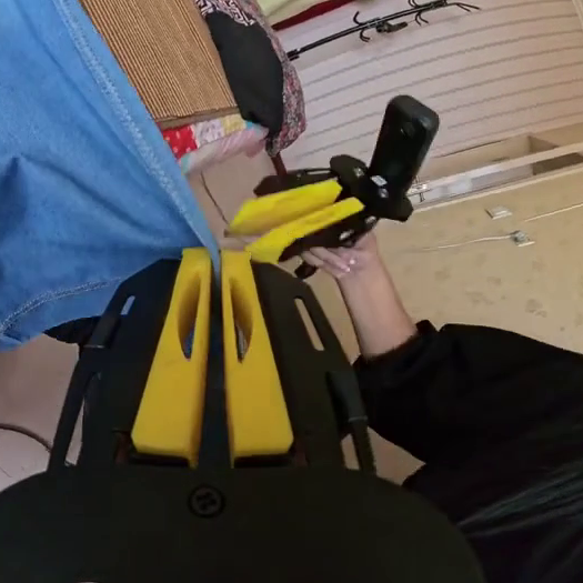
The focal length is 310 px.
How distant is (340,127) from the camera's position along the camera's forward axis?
1990 mm

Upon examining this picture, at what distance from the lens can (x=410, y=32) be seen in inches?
59.71

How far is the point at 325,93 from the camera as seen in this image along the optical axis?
6.055 ft

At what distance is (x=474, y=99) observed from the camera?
5.673 feet

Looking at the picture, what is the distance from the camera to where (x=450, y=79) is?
5.502ft

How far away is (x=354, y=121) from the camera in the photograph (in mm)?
1958

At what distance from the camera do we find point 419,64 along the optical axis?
164.9 centimetres

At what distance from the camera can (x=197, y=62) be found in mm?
347

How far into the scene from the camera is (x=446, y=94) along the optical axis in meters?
1.751
